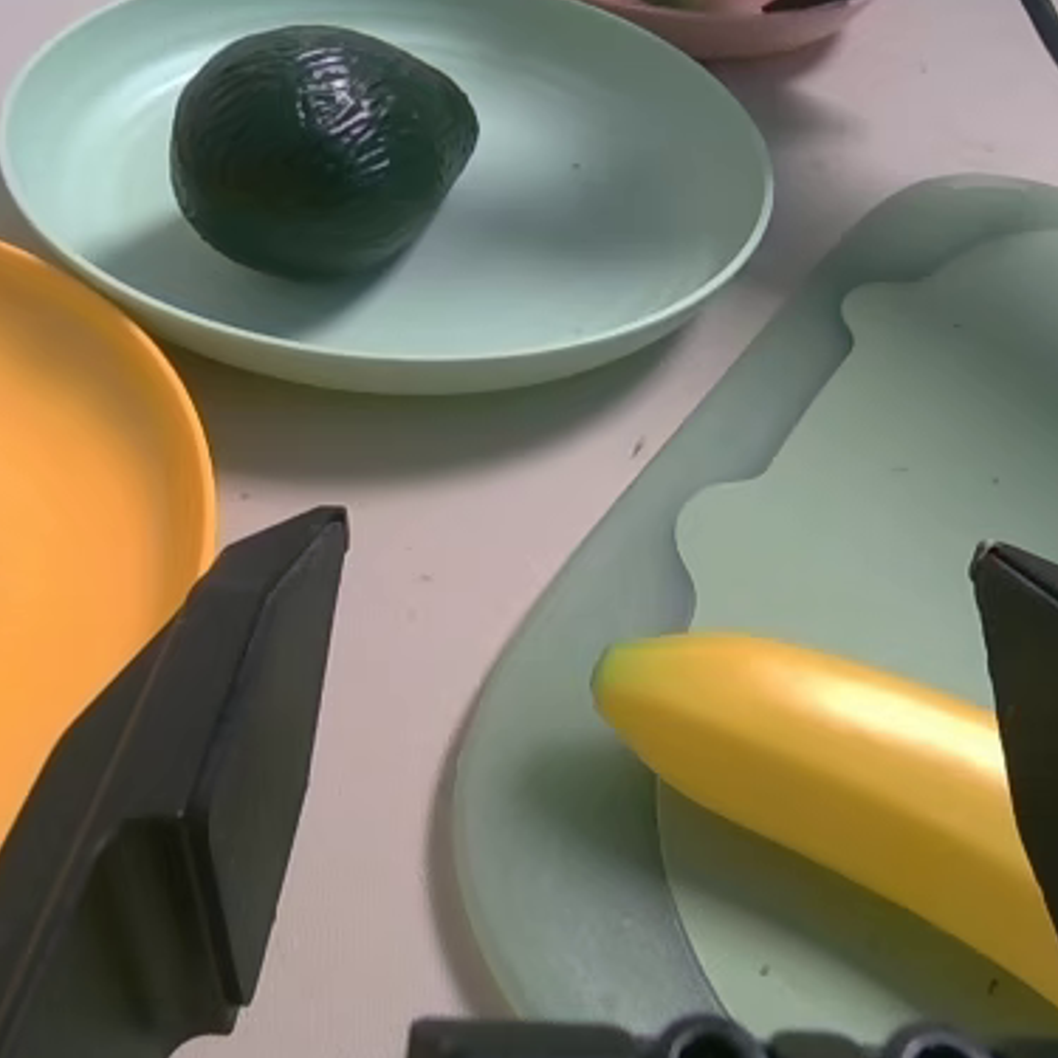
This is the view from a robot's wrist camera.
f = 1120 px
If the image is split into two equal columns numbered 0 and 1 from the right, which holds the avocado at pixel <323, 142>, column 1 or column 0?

column 1

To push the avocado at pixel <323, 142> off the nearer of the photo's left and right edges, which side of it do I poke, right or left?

right

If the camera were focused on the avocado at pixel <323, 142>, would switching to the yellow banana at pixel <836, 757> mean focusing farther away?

no

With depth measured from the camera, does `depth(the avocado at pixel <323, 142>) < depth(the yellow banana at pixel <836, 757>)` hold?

no

